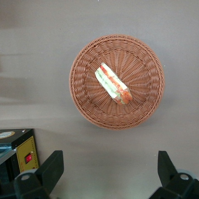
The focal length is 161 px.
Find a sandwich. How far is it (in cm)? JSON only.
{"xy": [112, 83], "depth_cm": 44.1}
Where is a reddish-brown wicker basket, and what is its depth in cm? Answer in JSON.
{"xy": [83, 97], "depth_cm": 53.1}
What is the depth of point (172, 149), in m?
0.60
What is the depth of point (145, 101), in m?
0.54
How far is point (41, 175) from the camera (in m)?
0.11
